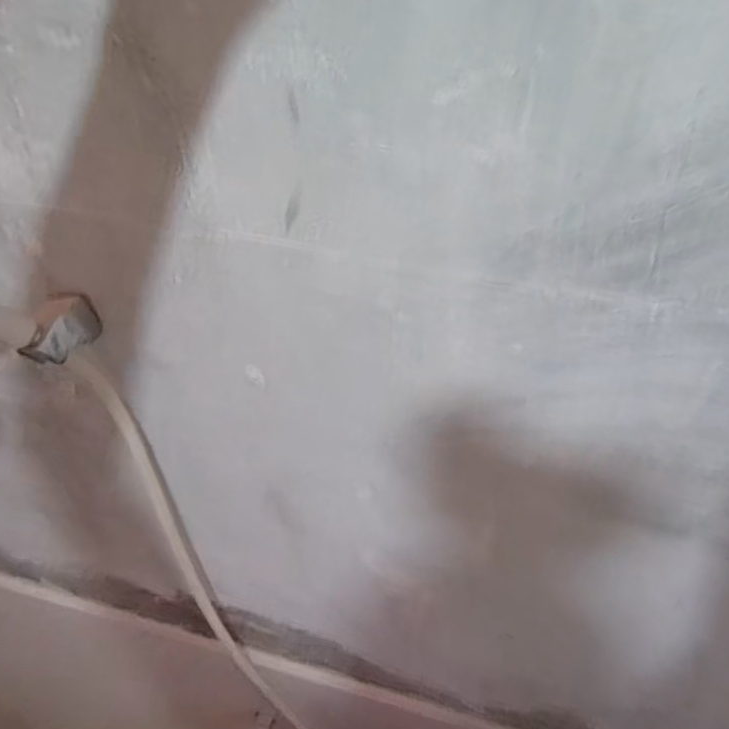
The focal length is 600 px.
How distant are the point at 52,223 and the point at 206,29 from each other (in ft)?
0.645

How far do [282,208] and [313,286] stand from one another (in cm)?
5.5

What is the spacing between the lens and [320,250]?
0.385 metres

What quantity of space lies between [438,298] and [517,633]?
0.424 metres

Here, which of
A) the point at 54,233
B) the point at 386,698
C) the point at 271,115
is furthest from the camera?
the point at 386,698

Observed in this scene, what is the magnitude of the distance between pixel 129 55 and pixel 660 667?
686 millimetres

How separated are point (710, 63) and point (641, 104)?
29mm

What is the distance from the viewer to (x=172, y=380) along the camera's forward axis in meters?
0.518

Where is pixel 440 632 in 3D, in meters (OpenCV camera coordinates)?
(0.084, 0.298, 0.656)

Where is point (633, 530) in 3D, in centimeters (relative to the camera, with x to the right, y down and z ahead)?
(21.1, 13.1, 46.9)

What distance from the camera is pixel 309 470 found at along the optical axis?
0.537 m

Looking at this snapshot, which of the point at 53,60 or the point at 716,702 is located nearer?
the point at 53,60

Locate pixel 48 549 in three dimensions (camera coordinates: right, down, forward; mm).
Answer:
(-434, 254, 813)

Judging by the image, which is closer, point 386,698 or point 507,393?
point 507,393

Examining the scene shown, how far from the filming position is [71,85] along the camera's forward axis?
360 millimetres

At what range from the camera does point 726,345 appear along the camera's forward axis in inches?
13.61

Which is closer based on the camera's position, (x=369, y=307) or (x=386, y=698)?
(x=369, y=307)

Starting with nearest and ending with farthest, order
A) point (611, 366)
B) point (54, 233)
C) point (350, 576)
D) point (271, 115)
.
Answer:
point (271, 115), point (611, 366), point (54, 233), point (350, 576)

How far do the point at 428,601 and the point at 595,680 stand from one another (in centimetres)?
21.4

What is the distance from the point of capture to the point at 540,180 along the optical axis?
12.53 inches

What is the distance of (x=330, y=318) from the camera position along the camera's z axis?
0.418 meters

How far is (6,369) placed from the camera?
0.567 metres

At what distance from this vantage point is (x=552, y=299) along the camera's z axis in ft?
1.180
